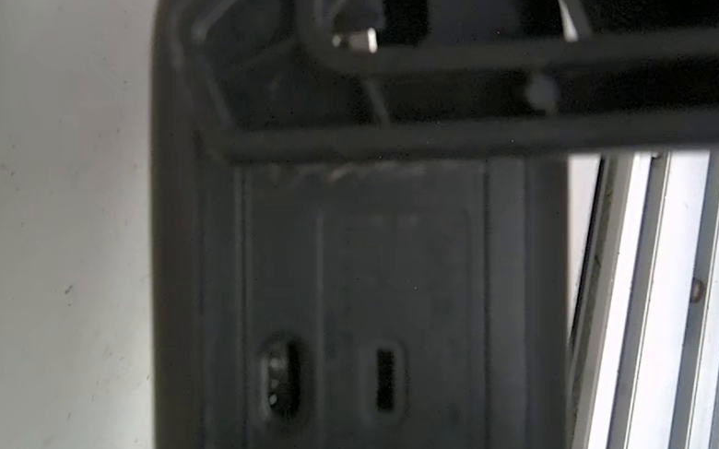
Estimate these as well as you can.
(1) Could you estimate how far the spot at 486,258 is from the camera?
Solution: 7.1 cm
(2) Estimate the distance that separates the spot at 43,313 and the spot at 11,115.
Solution: 7.0 cm
(3) Compute the norm of the vector from the spot at 682,303 to the spot at 486,258.
Solution: 25.0 cm
(4) Say which is nearer to the lens: the spot at 11,115 or the spot at 405,268.
Solution: the spot at 405,268
